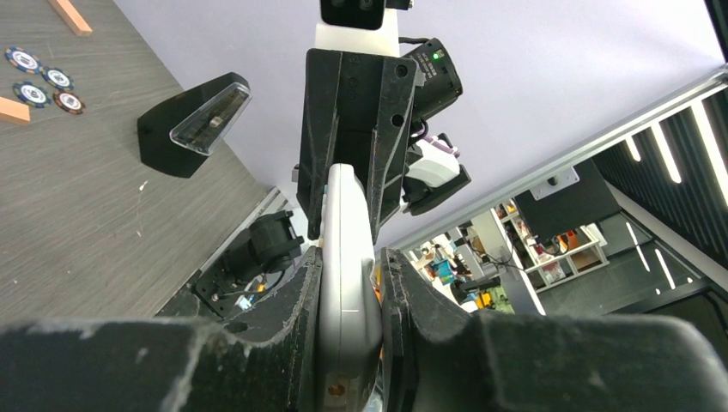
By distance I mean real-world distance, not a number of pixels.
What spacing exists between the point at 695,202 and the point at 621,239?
120.9cm

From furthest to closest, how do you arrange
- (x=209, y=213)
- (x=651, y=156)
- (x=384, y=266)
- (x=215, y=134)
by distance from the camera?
(x=651, y=156), (x=209, y=213), (x=215, y=134), (x=384, y=266)

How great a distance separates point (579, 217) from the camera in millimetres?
944

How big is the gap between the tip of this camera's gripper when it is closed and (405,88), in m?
0.127

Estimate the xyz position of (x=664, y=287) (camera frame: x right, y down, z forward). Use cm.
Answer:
(369.7, 98.7, 450.6)

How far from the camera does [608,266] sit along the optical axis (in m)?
4.938

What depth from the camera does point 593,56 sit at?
72.6 centimetres

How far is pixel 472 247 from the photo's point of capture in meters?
1.039

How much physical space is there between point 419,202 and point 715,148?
3.853 m

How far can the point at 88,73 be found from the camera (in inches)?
23.36

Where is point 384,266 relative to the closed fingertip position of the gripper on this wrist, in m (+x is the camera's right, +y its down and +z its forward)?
(0.010, 0.001, -0.029)

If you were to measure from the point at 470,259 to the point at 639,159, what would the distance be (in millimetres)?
4492

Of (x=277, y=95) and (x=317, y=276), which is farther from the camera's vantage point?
(x=277, y=95)

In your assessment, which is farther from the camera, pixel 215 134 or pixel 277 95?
pixel 277 95

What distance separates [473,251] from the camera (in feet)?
3.406

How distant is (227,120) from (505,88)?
0.550m

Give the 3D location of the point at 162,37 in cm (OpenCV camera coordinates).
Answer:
(-43.4, -36.5, 79.2)

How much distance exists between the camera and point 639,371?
3.2cm

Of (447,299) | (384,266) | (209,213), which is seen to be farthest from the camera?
(209,213)

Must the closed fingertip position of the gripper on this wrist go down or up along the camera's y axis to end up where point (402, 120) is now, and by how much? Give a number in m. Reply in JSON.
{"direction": "up", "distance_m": 0.072}

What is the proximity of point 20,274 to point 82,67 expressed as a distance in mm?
372

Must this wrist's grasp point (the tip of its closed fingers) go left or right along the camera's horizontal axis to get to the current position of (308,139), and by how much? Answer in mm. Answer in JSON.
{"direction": "left", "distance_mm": 34}

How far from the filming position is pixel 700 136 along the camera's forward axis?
3297 mm

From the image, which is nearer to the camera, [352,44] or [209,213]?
[352,44]

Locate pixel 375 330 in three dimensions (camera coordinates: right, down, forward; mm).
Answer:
(3, 37, 110)

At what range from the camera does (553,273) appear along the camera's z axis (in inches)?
200.13

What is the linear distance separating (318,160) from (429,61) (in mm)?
161
